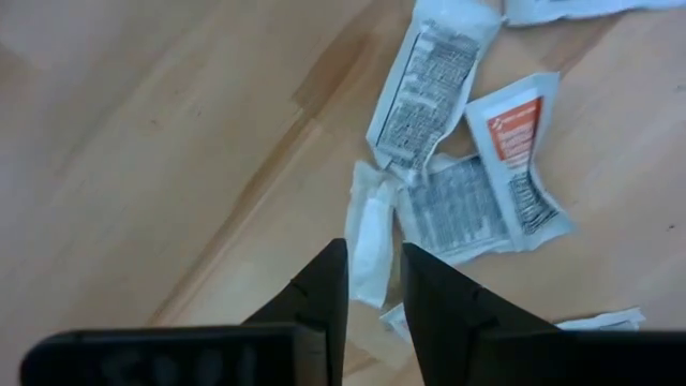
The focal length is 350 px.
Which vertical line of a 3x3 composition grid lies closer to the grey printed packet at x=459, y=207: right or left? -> right
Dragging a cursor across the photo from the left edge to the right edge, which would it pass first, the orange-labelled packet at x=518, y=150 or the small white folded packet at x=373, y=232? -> the small white folded packet
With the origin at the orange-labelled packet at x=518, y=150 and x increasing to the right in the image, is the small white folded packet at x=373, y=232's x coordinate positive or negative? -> negative
